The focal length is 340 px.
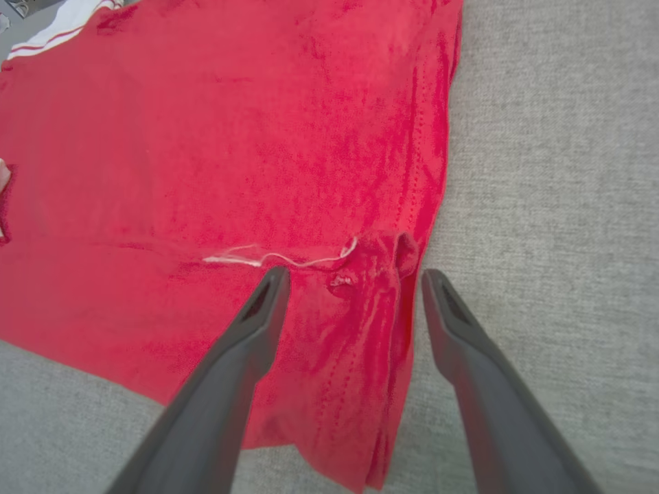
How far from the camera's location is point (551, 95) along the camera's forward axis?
0.410 feet

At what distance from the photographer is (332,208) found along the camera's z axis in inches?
5.59

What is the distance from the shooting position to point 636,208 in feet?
0.345

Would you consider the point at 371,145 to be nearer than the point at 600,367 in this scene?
No

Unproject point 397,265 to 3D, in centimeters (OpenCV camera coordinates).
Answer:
(2.3, 0.6, 11.4)

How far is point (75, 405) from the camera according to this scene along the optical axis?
0.587ft

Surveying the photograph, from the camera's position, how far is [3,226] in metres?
0.236

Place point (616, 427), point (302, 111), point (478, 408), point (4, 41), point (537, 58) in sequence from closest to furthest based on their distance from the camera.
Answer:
point (478, 408) → point (616, 427) → point (537, 58) → point (302, 111) → point (4, 41)

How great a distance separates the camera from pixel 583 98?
12.0cm

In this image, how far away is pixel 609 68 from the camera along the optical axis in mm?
120

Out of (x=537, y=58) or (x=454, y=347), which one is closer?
(x=454, y=347)

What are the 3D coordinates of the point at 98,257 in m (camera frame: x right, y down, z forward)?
(-0.124, 0.006, 0.183)

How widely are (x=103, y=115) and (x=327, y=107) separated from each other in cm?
17.0

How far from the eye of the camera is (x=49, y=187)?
22.6 cm

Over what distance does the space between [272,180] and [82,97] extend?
198 mm

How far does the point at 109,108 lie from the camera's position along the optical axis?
0.229 meters

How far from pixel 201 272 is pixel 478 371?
4.78 inches

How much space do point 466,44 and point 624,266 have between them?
0.361 ft

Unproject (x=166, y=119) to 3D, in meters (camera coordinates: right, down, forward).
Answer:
(-0.095, -0.074, 0.198)

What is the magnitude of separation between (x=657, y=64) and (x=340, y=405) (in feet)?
0.553

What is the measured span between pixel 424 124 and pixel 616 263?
0.264ft

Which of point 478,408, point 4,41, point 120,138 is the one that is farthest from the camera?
point 4,41

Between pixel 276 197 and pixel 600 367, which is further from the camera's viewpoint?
pixel 276 197
